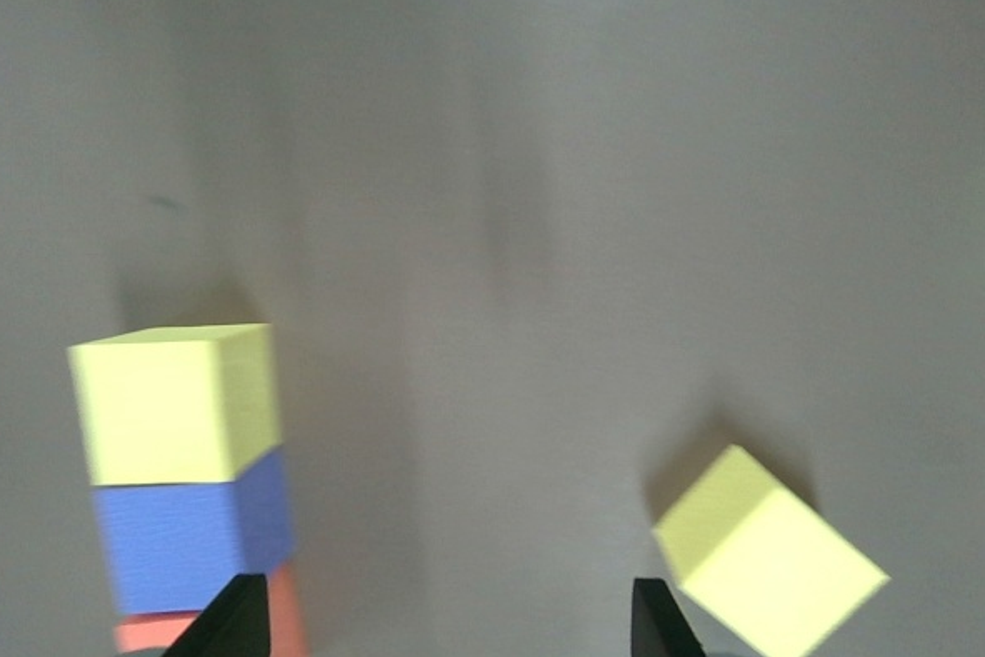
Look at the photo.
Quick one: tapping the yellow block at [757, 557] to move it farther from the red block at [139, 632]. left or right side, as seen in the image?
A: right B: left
B
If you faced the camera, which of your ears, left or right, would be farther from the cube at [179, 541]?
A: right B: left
B
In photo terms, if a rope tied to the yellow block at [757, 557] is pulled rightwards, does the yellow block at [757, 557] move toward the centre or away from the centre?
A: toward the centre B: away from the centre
B
